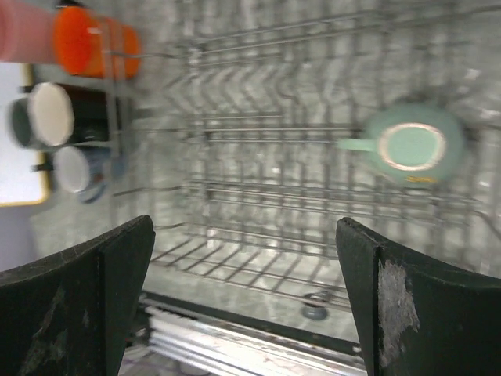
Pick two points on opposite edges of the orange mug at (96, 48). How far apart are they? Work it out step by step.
True size ≈ 7.7 cm
Edge pixels: (93, 76), (100, 16)
Size in pixels = sqrt((100 - 93)^2 + (76 - 16)^2) = 60 px
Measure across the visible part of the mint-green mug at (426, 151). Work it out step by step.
True size ≈ 8.9 cm
Edge pixels: (374, 116), (456, 171)
Size in pixels = sqrt((456 - 374)^2 + (171 - 116)^2) = 99 px
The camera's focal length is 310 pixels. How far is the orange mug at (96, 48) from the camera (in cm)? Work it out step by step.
Depth = focal length * true size / size in pixels = 310 * 7.7 / 60 = 39.8 cm
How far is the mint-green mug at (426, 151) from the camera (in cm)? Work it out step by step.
Depth = focal length * true size / size in pixels = 310 * 8.9 / 99 = 27.9 cm
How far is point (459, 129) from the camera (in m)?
0.277
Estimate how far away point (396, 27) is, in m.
0.311
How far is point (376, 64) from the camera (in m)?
0.327
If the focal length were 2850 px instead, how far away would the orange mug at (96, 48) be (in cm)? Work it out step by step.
Depth = focal length * true size / size in pixels = 2850 * 7.7 / 60 = 365.8 cm
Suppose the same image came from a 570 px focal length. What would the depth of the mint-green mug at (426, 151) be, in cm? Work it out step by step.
Depth = focal length * true size / size in pixels = 570 * 8.9 / 99 = 51.2 cm
